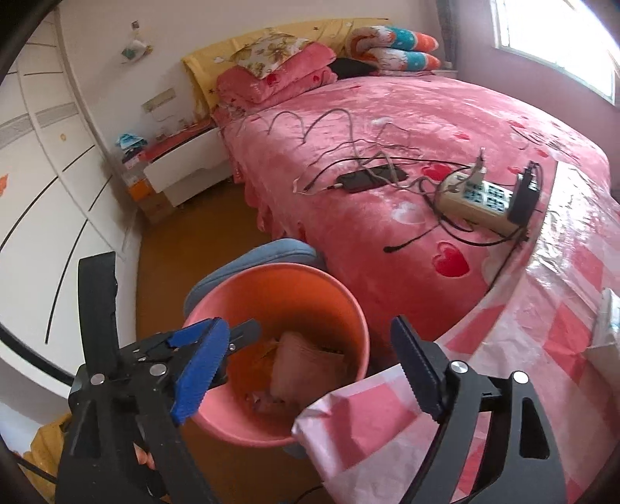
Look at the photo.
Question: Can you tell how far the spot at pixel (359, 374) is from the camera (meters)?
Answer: It's about 0.193 m away.

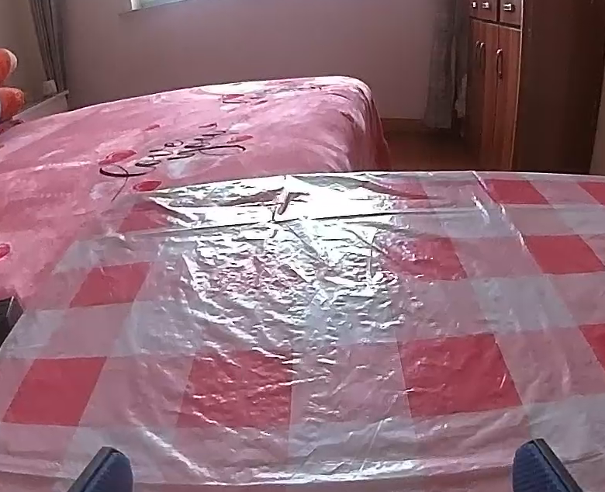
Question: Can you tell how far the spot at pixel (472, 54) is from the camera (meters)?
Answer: It's about 2.030 m away.

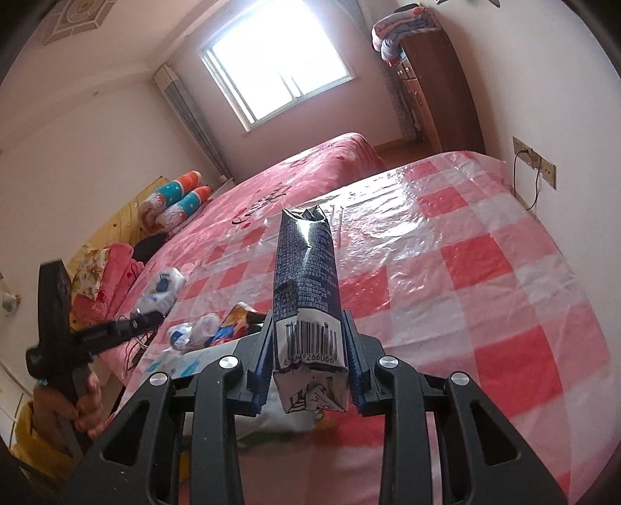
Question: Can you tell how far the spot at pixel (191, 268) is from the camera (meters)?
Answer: It's about 0.898 m away.

